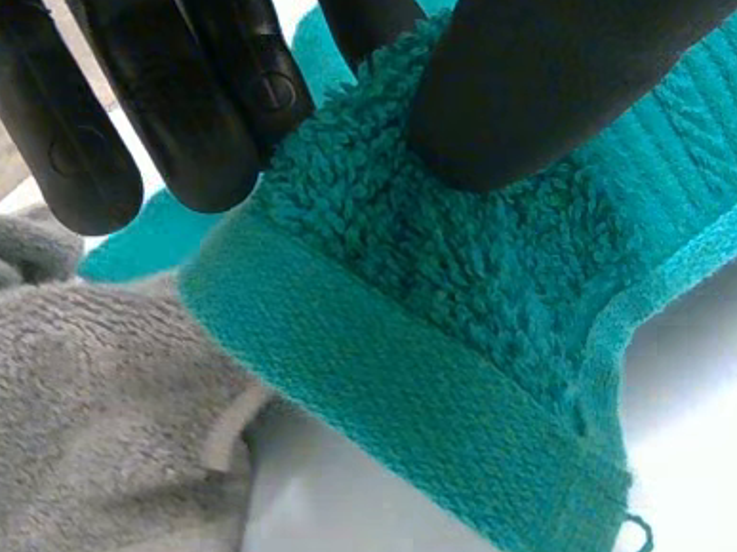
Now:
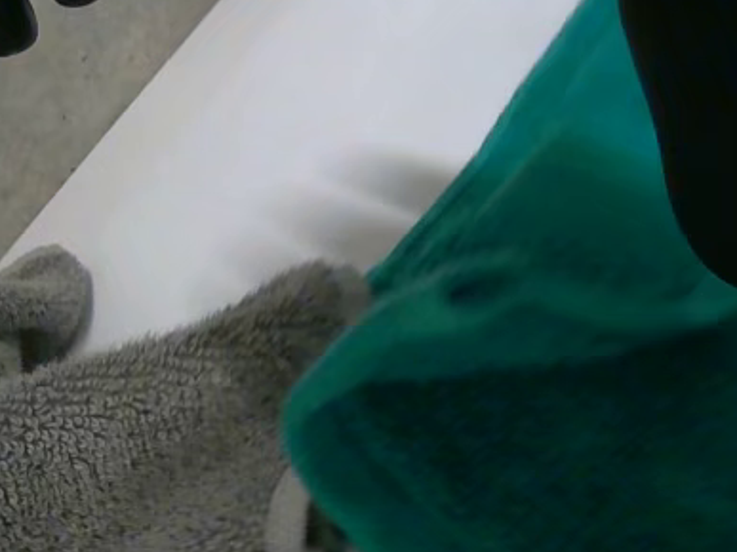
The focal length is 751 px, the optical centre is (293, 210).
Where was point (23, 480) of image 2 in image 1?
[48, 348]
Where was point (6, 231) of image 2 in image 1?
[5, 182]
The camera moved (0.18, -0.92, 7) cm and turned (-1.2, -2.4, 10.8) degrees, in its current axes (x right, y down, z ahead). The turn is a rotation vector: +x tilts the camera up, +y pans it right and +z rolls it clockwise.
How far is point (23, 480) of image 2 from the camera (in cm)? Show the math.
In image 1: (48, 348)
Lens distortion: small
With the camera's turn undone = (48, 348) rotated by (1.2, 2.4, -10.8) degrees = (111, 370)
Parallax in y = 370 − 480 = -110 px
Pixels from centre = 370 − 210 = 160 px
Depth = (focal length × move down − pixels from centre × move ahead) ÷ parallax = (751 × (-0.92) − 160 × 7) ÷ (-110) = (-690.92 − 1120) ÷ (-110) = -1810.92 ÷ (-110) = 16.5 cm
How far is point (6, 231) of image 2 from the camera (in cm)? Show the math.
In image 1: (5, 182)
Lens distortion: small
With the camera's turn undone = (5, 182) rotated by (1.2, 2.4, -10.8) degrees = (39, 218)
Parallax in x = 39 − 6 = 33 px
Pixels from centre = 39 − 293 = -254 px
Depth = (focal length × move right − pixels from centre × move ahead) ÷ parallax = (751 × 0.18 − (-254) × 7) ÷ 33 = (135.18 − (-1778)) ÷ 33 = 1913.18 ÷ 33 = 58.0 cm
